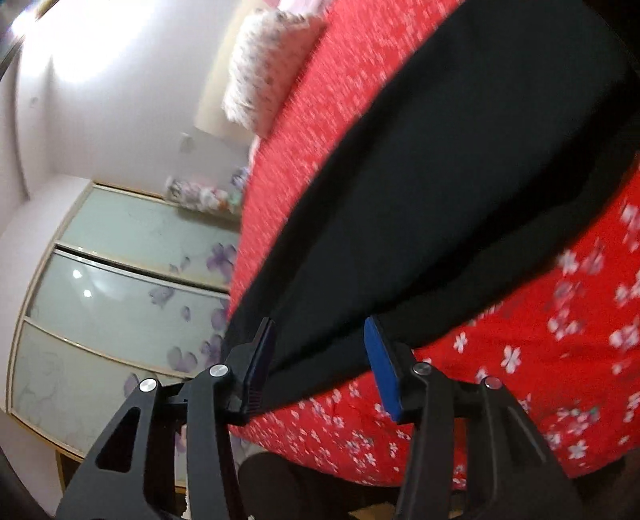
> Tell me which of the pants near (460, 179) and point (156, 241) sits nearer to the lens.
The pants near (460, 179).
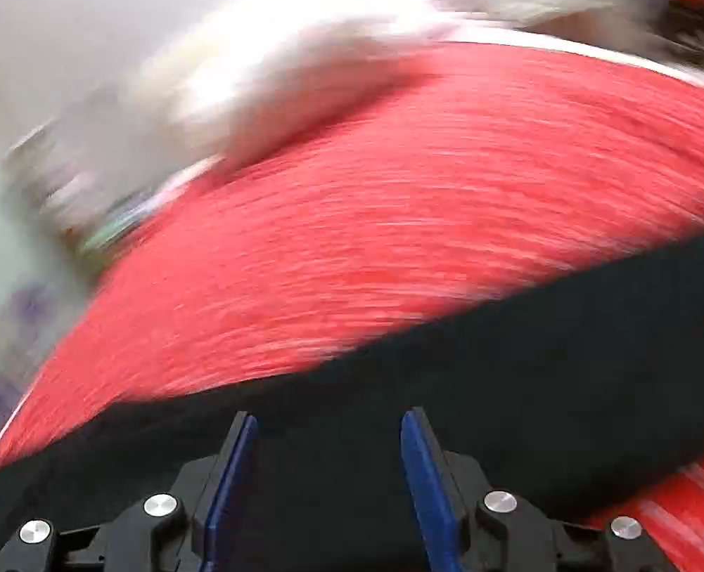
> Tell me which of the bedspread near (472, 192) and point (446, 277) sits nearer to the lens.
Point (446, 277).
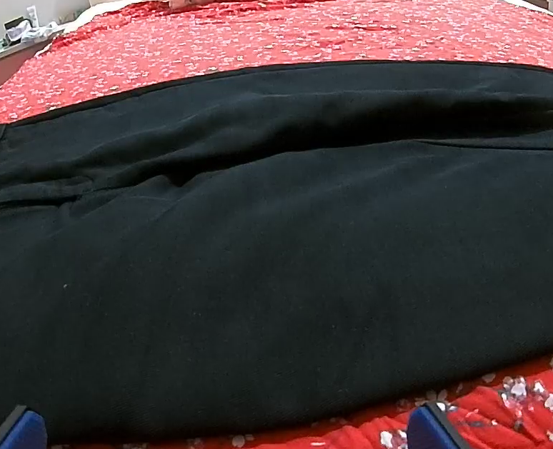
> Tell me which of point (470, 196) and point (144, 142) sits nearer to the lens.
Point (470, 196).
